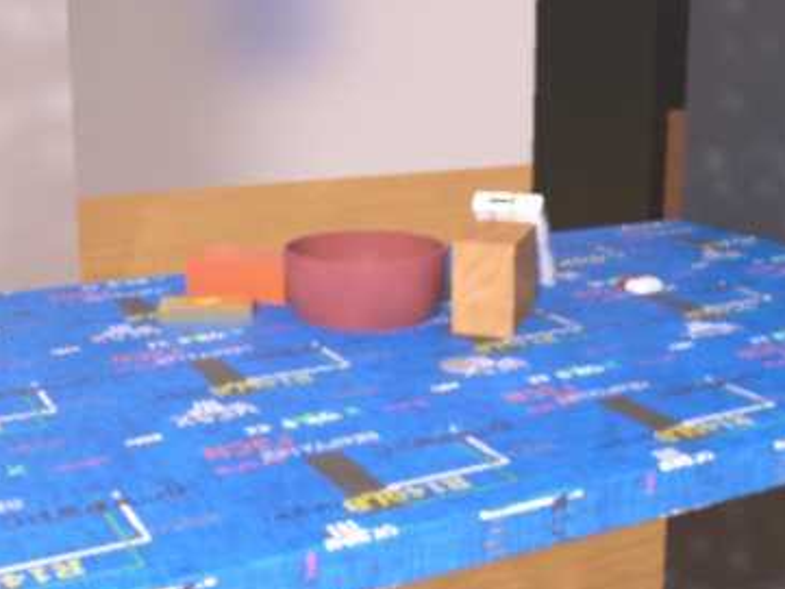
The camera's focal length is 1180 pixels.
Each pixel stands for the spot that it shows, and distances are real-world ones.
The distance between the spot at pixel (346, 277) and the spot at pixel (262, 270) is 11.8 centimeters.
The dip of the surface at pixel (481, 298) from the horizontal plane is 90°.
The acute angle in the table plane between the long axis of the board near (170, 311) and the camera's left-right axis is 6°.
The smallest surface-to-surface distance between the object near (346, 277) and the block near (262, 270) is 0.6 centimeters.
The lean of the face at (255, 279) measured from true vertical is 0°.
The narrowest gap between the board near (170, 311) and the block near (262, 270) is 1.6 centimeters.
